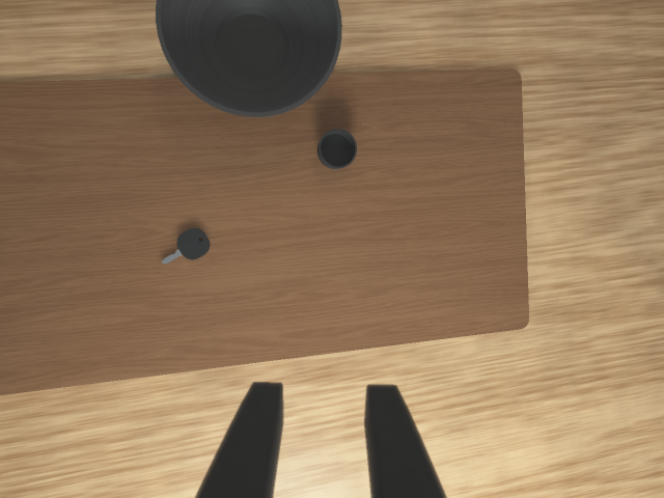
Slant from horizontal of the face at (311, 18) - 49 degrees
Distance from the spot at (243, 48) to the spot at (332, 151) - 121 mm
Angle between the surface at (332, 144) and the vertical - 90 degrees
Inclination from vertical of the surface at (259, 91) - 46 degrees
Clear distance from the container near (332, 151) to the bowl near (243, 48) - 40 mm
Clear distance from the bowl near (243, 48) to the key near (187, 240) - 110 mm
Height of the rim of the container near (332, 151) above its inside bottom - 14 mm
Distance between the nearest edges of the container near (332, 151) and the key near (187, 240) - 127 mm
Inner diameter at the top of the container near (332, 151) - 32 mm
